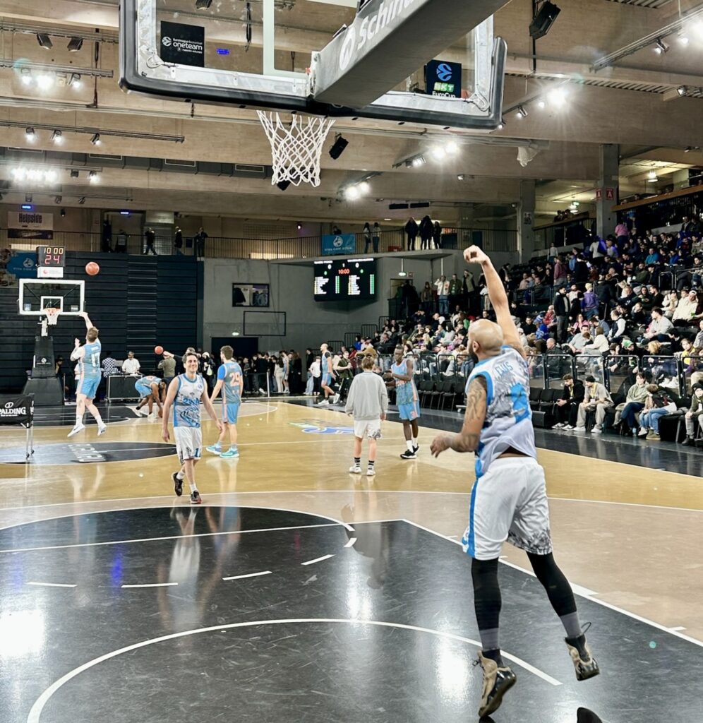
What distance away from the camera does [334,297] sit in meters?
35.5

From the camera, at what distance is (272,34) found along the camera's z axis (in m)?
6.71

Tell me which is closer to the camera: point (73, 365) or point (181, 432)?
point (181, 432)

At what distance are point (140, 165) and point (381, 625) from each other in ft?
88.5

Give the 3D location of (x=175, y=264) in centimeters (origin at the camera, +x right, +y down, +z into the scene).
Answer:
(-798, -440, 3478)

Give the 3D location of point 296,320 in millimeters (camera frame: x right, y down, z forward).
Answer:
(-2633, -1963, 36500)

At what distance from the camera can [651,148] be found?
30234 millimetres

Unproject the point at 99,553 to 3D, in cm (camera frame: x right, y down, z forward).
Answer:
(-219, 168, 670)

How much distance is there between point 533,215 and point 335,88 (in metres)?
29.3

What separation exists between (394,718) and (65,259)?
32135 millimetres

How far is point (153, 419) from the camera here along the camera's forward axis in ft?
66.5

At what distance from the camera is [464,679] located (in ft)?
13.4

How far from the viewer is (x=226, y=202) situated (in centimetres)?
3541

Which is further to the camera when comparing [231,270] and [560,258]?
[231,270]

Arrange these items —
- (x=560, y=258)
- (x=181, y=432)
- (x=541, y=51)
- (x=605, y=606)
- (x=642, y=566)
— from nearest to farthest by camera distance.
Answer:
(x=605, y=606)
(x=642, y=566)
(x=181, y=432)
(x=541, y=51)
(x=560, y=258)

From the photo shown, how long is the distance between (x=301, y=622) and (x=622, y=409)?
1219cm

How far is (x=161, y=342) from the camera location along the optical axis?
34.5 m

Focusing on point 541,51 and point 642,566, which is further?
point 541,51

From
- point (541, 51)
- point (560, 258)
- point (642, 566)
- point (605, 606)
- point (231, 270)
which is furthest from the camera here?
point (231, 270)

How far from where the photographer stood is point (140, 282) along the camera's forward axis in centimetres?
3419

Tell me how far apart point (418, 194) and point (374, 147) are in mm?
6756

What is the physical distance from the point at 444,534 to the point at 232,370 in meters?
6.12

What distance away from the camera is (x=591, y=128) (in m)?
21.8
